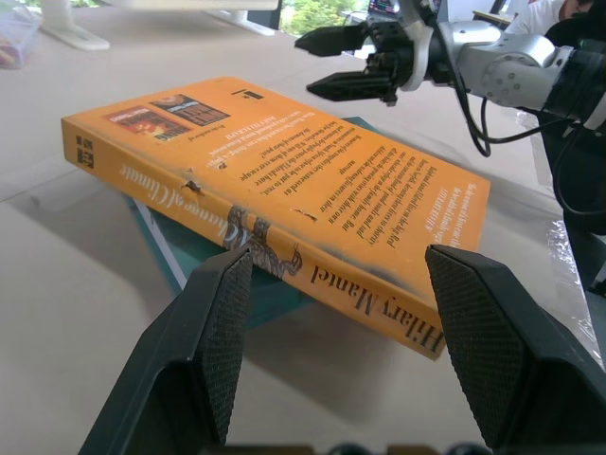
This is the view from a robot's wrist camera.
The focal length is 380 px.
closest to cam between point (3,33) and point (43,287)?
Point (43,287)
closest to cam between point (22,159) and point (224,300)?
Point (224,300)
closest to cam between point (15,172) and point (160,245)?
Point (160,245)
